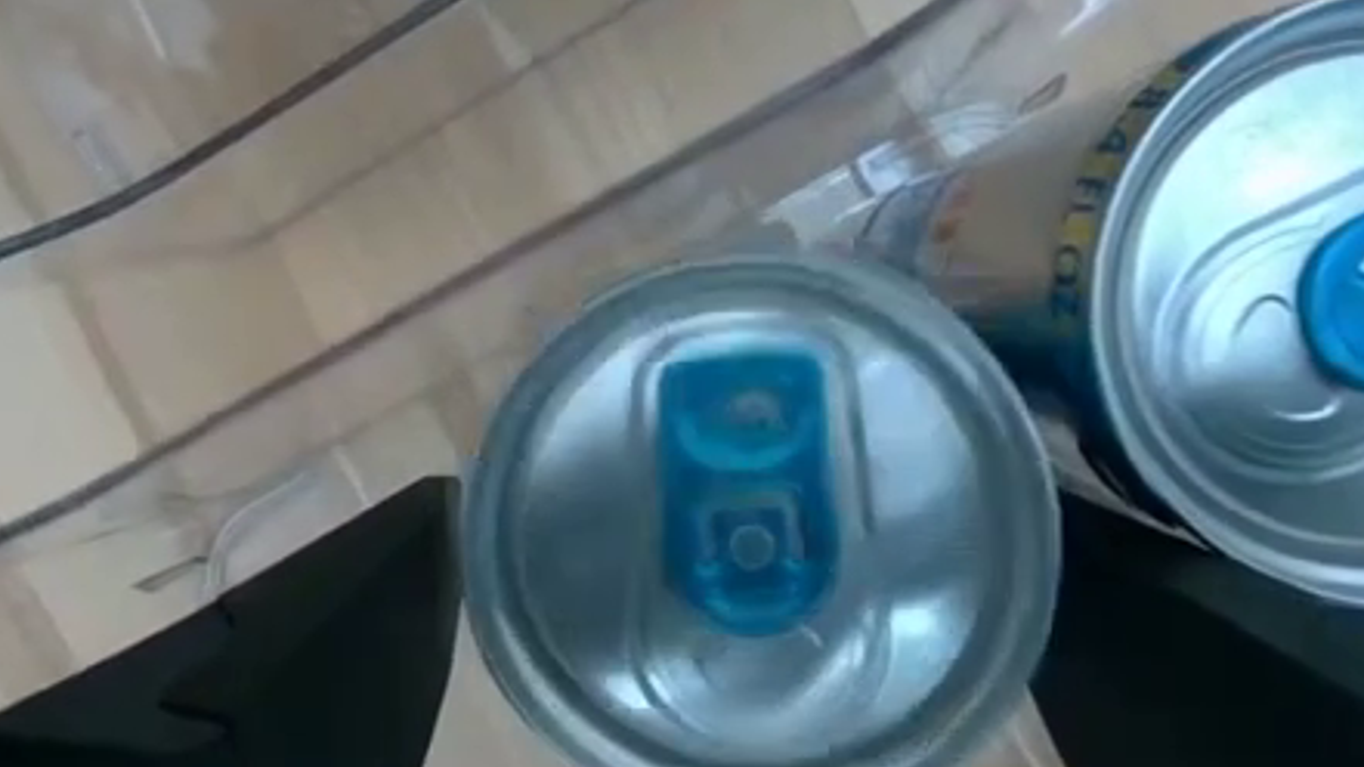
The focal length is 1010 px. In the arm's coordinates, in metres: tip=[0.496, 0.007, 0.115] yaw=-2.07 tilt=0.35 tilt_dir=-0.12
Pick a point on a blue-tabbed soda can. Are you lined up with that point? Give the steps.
Blue-tabbed soda can: at (722, 555)
Spot straight below the gripper: (735, 497)
Offset right in the image ≈ 0.000 m
Offset up in the image ≈ 0.000 m
Image right, in the arm's axes = (cos(yaw), sin(yaw)) = (cos(-2.07), sin(-2.07)) = (-0.479, -0.878)
Image up, in the arm's axes = (-sin(yaw), cos(yaw)) = (0.878, -0.479)
Move = offset right · image right + offset up · image up = 0.000 · (-0.479, -0.878) + 0.000 · (0.878, -0.479) = (0.000, 0.000) m
New position = tip + move = (0.496, 0.007) + (0.000, 0.000) = (0.496, 0.007) m
Length of the move = √(0.000² + 0.000²) = 0.000 m
Lined up (within 0.02 m)? 0.000 < 0.02, so yes
